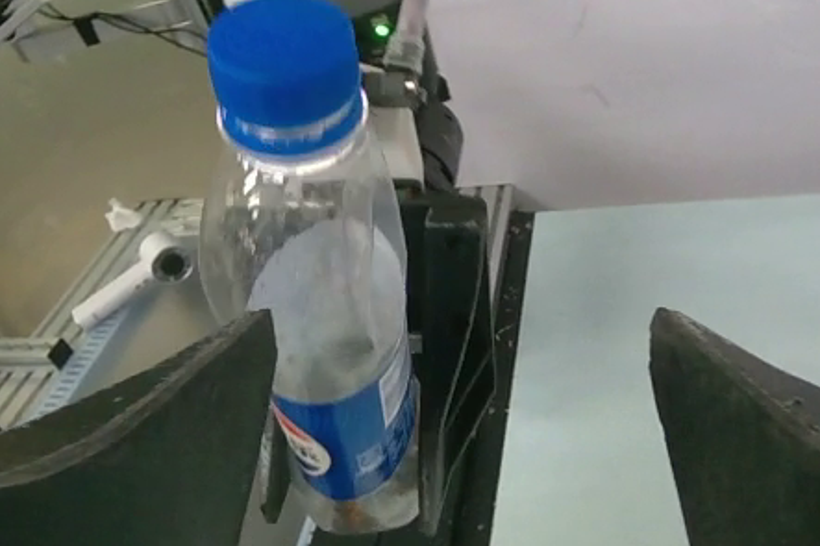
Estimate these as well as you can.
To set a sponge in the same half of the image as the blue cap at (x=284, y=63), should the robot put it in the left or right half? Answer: Left.
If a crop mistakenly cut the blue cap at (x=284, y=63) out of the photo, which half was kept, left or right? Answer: Right.
